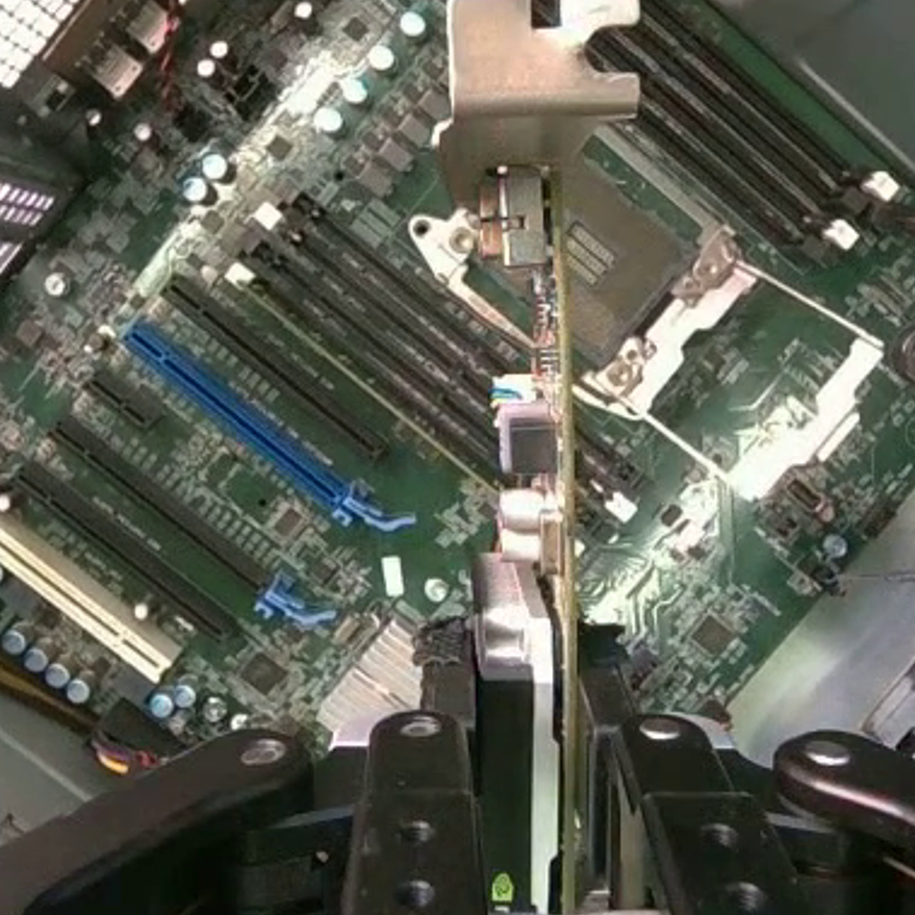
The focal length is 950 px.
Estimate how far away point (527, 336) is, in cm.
32.3
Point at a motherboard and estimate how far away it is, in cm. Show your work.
Location: (204, 467)
Edges: (161, 720), (713, 8)
Size in pixels = √((713 - 161)² + (720 - 8)²) = 901 px
Real size ≈ 30.6 cm
Distance = focal length · real size / size in pixels = 950 · 30.6 / 901 = 32.3 cm
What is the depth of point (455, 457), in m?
0.311
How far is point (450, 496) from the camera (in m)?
0.326
